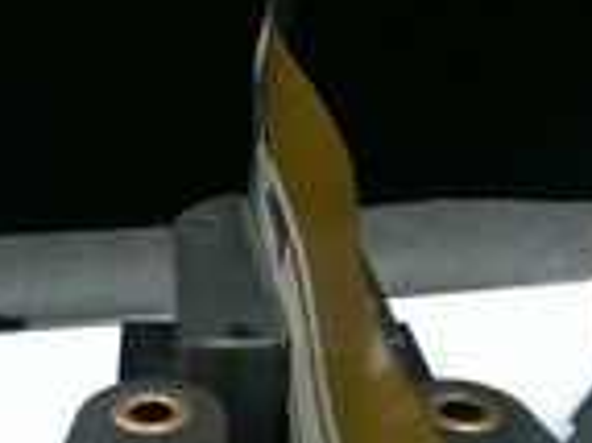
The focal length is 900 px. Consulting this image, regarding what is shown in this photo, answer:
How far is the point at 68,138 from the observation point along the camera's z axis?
3.932ft

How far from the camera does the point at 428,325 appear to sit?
38.2 cm

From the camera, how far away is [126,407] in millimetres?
77

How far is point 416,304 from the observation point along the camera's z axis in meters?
0.394

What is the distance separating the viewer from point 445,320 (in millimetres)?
384

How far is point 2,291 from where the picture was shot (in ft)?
4.335

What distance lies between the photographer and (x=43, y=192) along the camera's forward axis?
126.2cm

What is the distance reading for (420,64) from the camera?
1.015 meters

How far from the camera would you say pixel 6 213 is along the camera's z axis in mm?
1303
